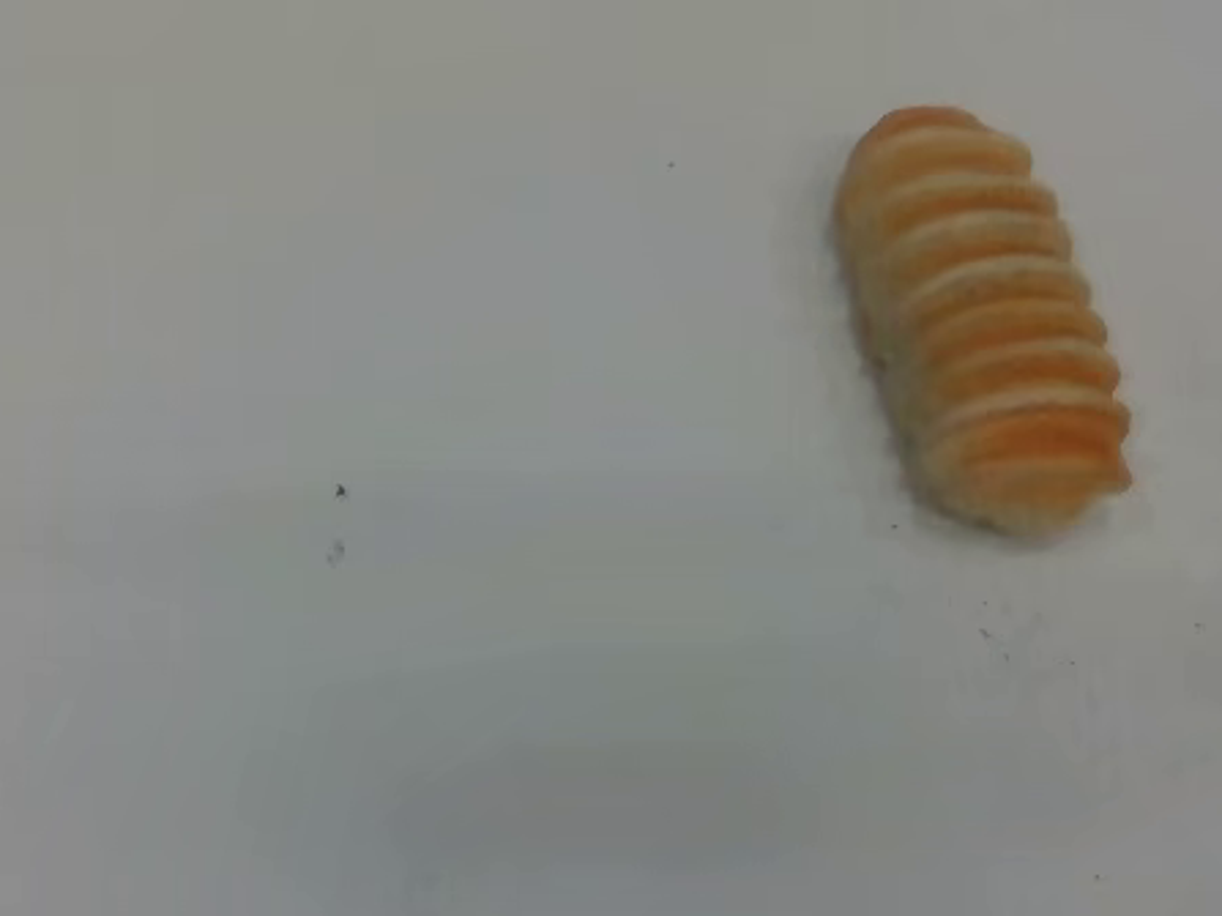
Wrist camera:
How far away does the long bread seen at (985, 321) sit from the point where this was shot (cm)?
47 centimetres
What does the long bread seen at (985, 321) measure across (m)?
0.07 metres
